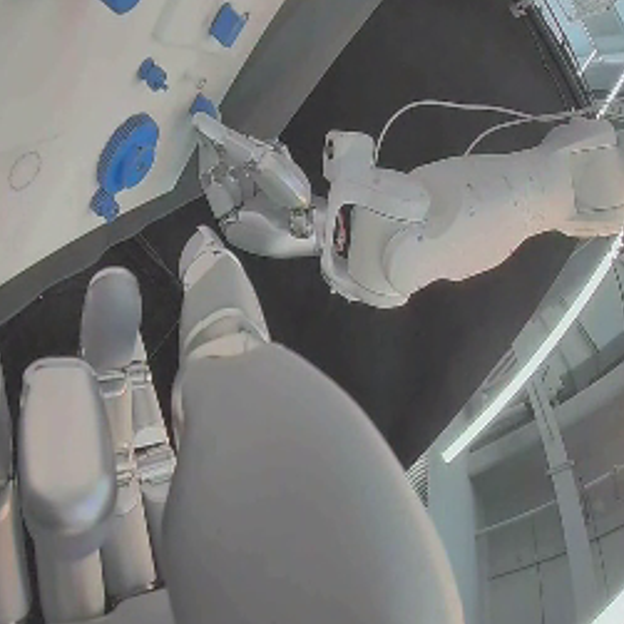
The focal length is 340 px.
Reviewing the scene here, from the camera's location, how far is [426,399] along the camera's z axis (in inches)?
50.50

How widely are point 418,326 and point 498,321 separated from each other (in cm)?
33.7

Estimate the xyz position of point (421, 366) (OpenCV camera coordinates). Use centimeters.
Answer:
(41.5, 15.2, 125.4)

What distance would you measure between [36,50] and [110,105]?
95mm

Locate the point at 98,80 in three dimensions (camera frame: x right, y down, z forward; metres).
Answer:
(-0.119, -0.120, 0.162)

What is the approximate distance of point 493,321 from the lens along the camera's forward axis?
48.75 inches

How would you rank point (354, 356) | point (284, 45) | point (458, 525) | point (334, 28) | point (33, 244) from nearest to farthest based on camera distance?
1. point (33, 244)
2. point (284, 45)
3. point (334, 28)
4. point (354, 356)
5. point (458, 525)

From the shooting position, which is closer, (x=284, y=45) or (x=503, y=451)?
(x=284, y=45)

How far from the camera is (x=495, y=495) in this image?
2451mm

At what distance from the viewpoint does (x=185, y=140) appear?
0.341m

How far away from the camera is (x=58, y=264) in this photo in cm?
24.9

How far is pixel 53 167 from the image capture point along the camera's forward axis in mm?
169

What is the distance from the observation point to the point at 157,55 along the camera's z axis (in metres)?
0.200

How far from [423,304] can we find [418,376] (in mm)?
219

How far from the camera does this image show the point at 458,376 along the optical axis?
4.181 ft

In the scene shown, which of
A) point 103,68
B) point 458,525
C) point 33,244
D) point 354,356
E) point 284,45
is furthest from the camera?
point 458,525

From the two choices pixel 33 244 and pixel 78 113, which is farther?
pixel 33 244

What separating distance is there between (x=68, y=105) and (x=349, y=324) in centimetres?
109.1

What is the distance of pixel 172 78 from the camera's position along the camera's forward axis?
238 mm

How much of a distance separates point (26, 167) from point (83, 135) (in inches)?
1.82

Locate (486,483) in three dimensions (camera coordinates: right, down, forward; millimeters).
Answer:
(1501, 1041, 2518)

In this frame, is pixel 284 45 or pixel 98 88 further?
pixel 284 45

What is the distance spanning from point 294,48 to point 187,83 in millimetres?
230
